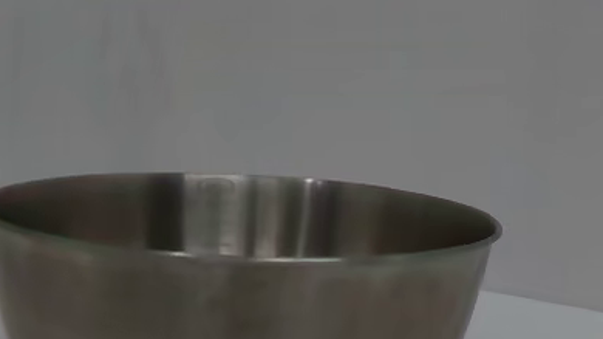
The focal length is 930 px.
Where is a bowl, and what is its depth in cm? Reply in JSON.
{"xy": [146, 285], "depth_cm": 33.8}
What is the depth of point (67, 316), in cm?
34.9
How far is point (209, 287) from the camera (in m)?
0.337
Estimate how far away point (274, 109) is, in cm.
74.2
